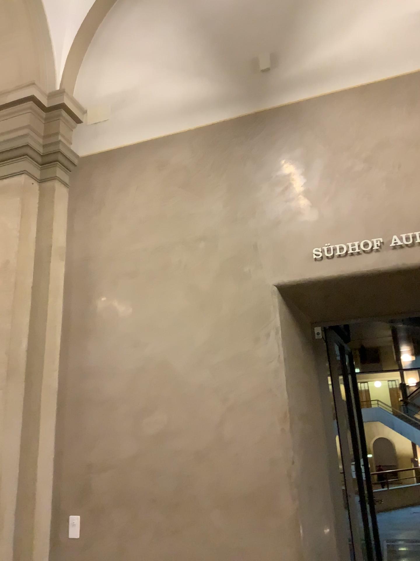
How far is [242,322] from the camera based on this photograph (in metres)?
3.37

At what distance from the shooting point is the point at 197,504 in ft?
10.2

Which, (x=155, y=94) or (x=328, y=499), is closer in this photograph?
(x=328, y=499)

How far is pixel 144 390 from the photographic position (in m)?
3.46

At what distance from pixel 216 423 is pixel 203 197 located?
174 cm

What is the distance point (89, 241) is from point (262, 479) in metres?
2.34

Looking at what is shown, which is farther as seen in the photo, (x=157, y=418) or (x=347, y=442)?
(x=347, y=442)

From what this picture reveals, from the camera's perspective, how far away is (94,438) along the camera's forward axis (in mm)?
3473

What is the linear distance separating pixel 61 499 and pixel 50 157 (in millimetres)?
2791

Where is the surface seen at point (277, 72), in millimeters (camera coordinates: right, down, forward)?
(571, -1676, 3869)

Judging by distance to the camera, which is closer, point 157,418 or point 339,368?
point 157,418

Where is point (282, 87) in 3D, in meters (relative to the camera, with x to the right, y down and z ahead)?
(0.60, -1.53, 3.81)

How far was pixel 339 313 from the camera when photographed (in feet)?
12.1

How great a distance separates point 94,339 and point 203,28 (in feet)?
9.77

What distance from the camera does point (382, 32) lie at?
3.64 meters

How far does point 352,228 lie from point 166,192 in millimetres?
1541

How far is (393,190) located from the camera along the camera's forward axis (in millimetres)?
3262

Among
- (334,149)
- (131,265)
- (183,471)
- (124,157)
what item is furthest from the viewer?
(124,157)

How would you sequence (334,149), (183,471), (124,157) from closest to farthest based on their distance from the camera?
(183,471) → (334,149) → (124,157)

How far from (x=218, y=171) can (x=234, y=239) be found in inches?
24.4

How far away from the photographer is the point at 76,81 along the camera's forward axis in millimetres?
4688

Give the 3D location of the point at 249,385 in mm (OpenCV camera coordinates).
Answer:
(278, 765, 3213)

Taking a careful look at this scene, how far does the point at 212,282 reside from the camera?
11.6ft
